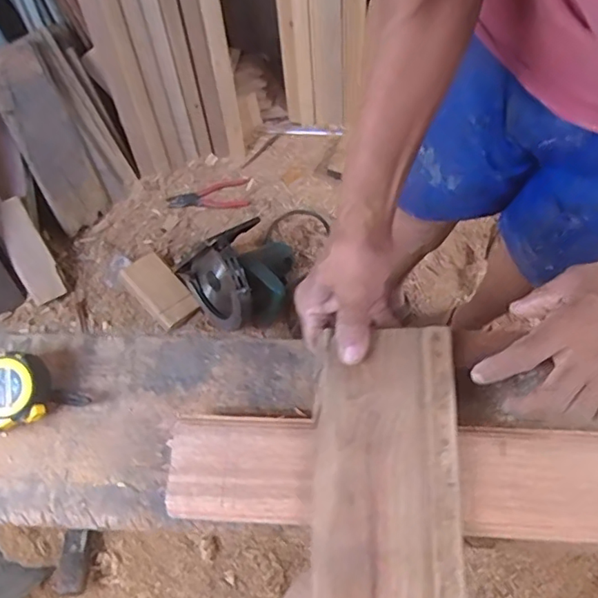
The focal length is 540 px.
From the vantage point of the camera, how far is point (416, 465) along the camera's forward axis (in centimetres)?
44.0

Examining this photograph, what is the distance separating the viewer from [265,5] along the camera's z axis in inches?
53.21

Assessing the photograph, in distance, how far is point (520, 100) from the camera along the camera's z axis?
0.561 meters

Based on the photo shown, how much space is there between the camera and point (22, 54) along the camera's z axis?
3.708ft

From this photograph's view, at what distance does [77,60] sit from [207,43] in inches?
11.16

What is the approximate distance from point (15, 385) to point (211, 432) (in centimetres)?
18.8

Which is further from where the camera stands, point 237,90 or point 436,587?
point 237,90

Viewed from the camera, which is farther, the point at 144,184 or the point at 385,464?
the point at 144,184

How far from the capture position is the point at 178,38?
3.816 feet

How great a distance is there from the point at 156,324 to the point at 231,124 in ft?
1.701

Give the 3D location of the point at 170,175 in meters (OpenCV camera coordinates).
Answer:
(-0.310, -0.297, 1.333)

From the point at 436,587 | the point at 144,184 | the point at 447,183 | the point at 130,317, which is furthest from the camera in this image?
the point at 144,184

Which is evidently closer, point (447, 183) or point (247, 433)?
point (247, 433)

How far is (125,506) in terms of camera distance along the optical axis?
49.7 cm

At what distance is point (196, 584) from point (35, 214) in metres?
0.822

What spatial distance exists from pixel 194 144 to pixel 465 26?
98.5 centimetres

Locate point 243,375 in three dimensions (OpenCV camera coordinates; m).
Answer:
(-0.055, 0.076, 0.533)

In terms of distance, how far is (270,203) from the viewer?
1308 millimetres

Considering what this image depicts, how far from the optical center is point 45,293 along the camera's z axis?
3.832 ft

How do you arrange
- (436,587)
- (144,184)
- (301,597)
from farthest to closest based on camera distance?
(144,184) → (301,597) → (436,587)

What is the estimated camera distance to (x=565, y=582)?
731 millimetres

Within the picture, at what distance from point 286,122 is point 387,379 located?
109.7 centimetres

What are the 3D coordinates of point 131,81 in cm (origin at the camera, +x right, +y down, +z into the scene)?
(-37.4, -48.5, 123.9)
